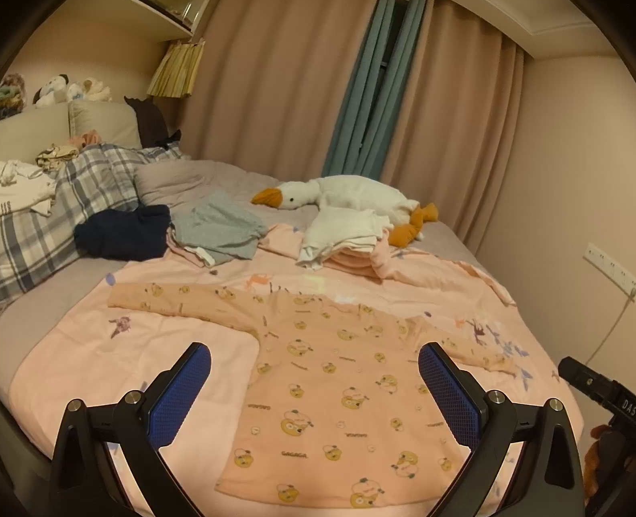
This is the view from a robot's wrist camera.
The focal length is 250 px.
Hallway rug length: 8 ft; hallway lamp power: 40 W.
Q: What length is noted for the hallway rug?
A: 8 ft
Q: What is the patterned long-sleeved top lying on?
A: It is lying on the pink bedding on the bed.
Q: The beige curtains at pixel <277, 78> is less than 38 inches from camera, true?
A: No
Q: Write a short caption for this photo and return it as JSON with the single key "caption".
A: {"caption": "A gripper reaches towards a bed with clothes and a plush toy on it"}
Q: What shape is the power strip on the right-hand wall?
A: It is a long, narrow rectangle.
